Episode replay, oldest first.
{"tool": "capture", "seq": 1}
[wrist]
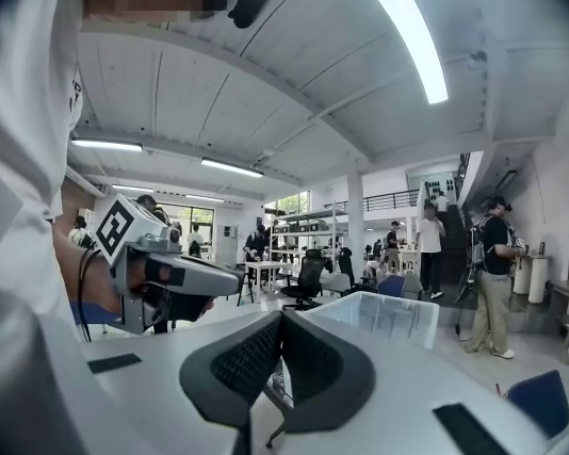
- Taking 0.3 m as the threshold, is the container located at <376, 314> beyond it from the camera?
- Yes.
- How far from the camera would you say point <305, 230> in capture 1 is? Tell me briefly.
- From where the picture was taken, point <305, 230> in capture 1 is about 3.44 m away.
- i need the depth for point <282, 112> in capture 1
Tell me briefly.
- Seen from the camera, point <282, 112> in capture 1 lies at a depth of 1.85 m.
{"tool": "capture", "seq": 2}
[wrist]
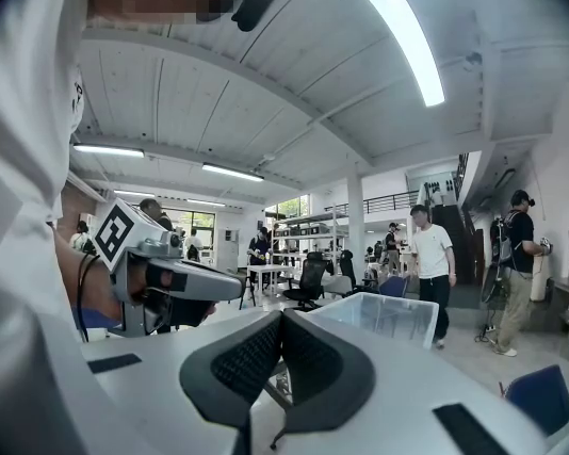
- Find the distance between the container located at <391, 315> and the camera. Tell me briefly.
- Measured from the camera, the container located at <391, 315> is 0.68 m away.
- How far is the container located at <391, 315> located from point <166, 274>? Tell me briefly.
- The segment joining the container located at <391, 315> and point <166, 274> has a length of 0.97 m.
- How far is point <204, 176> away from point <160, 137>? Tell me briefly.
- distance from point <204, 176> to point <160, 137> is roughly 1.62 m
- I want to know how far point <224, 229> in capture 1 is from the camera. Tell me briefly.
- The distance from the camera to point <224, 229> in capture 1 is 5.81 m.
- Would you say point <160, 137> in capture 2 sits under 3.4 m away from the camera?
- Yes.
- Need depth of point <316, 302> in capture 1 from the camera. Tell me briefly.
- The depth of point <316, 302> in capture 1 is 2.06 m.
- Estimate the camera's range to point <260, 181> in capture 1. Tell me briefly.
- Point <260, 181> in capture 1 has a depth from the camera of 4.31 m.
